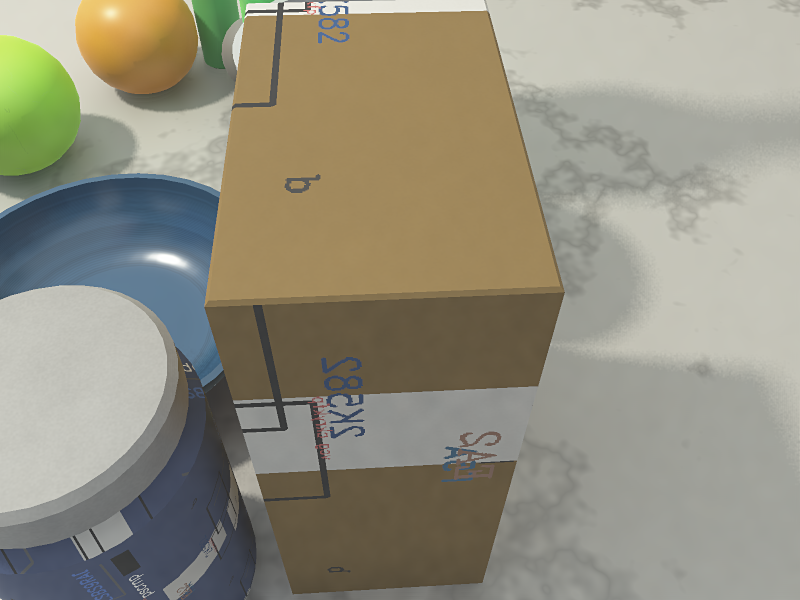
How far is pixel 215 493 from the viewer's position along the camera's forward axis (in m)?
0.190

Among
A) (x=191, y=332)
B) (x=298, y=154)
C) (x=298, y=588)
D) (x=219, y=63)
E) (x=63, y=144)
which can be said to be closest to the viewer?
(x=298, y=154)

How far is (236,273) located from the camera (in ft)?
0.431

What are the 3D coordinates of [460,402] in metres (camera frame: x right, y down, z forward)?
(0.013, 0.022, 0.157)

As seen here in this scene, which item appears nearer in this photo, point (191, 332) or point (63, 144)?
point (191, 332)

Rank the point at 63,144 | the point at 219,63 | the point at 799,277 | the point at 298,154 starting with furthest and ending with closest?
1. the point at 219,63
2. the point at 63,144
3. the point at 799,277
4. the point at 298,154

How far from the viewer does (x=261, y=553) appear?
0.829ft

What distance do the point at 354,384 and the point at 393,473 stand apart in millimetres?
41

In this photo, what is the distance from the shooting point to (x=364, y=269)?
13.2cm

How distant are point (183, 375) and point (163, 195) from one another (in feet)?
0.593

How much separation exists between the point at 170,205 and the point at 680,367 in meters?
0.233

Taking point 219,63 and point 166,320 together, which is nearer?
point 166,320

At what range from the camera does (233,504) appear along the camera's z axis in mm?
210

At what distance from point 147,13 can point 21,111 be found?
8.7cm

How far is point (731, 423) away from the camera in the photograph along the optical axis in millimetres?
288

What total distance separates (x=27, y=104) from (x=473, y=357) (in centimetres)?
28.7

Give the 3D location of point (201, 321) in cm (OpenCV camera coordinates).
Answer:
(-8.5, 0.9, 31.2)

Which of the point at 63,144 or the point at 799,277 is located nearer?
the point at 799,277

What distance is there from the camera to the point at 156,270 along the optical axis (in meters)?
0.330

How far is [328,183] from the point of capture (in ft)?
0.482

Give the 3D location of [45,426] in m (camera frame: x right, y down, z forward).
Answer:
(-0.075, 0.027, 0.154)

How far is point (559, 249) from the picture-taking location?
34.7 cm

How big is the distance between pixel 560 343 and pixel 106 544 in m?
0.205
